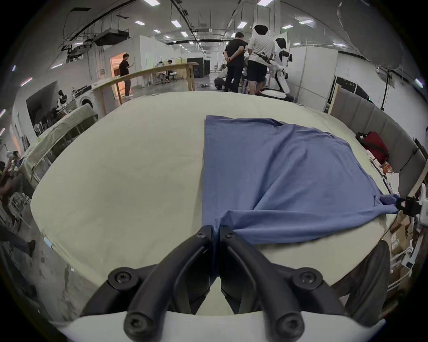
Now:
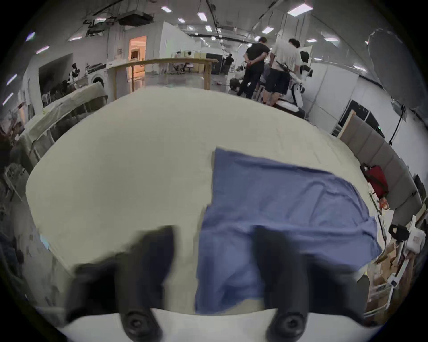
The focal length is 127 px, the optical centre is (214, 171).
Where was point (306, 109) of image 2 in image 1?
[294, 94]
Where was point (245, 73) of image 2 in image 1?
[228, 70]
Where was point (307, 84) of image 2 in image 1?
[289, 69]
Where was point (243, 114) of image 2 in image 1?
[227, 104]
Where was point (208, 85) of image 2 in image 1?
[192, 88]
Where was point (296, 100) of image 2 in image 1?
[282, 87]
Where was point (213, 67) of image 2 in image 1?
[196, 71]
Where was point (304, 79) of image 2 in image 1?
[285, 64]
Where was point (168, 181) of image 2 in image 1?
[159, 165]
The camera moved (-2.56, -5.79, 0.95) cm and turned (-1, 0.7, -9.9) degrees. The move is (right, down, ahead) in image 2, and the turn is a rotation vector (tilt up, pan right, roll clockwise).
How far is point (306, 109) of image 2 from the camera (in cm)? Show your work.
Same point in image 1: (294, 94)
Lens distortion: too large to triangulate
Depth ≈ 259.4 cm
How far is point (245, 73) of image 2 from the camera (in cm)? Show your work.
Same point in image 1: (228, 70)
Lens distortion: too large to triangulate
Depth ≈ 209.0 cm
